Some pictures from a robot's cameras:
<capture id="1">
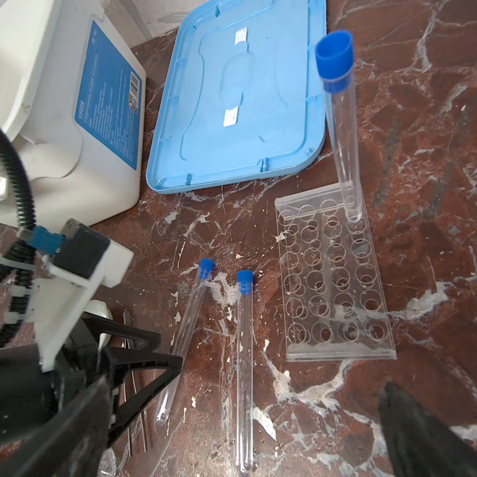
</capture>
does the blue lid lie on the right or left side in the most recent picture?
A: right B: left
A

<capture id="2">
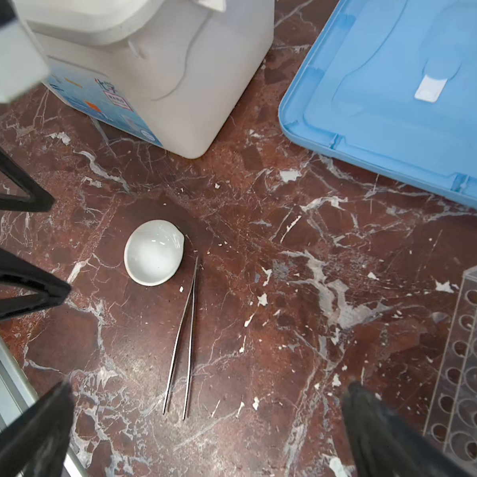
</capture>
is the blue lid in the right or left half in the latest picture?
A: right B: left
A

